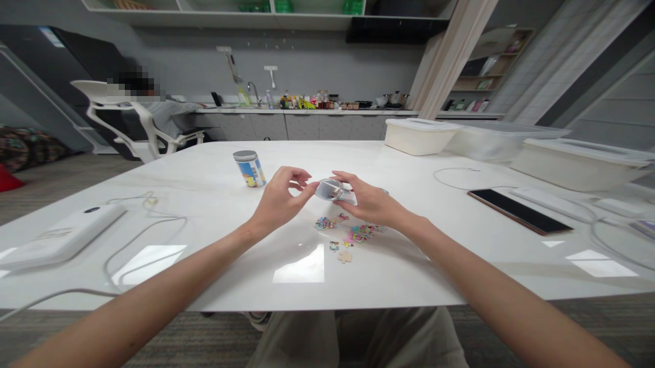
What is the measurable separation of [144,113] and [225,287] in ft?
6.323

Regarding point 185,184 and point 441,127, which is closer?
point 185,184

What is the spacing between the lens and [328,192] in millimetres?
328

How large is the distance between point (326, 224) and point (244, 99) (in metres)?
2.653

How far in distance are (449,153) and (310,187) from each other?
0.787 m

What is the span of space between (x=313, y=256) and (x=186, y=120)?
249.4 cm

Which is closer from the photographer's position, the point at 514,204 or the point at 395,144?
the point at 514,204

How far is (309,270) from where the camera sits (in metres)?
0.236

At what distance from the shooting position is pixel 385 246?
274mm

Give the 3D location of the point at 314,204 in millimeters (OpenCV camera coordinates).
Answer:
(-25, 64, 381)

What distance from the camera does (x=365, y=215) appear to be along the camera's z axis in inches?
9.72

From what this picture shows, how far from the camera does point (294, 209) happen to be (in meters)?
0.224

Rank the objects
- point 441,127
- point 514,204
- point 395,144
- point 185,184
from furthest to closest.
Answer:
point 395,144 → point 441,127 → point 185,184 → point 514,204

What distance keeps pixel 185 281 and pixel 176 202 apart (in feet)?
0.997

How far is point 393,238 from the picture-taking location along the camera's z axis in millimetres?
289

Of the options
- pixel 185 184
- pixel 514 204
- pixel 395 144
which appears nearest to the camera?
pixel 514 204

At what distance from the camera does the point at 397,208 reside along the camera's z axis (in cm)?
24.1

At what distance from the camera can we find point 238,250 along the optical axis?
0.665 ft

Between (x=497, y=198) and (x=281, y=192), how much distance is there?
52.5 centimetres

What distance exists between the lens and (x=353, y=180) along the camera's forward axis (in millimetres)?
254

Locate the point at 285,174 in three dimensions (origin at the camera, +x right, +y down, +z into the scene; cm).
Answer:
(-5.6, -2.0, 22.8)

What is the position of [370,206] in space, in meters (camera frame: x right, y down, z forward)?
(0.070, 0.045, 0.243)
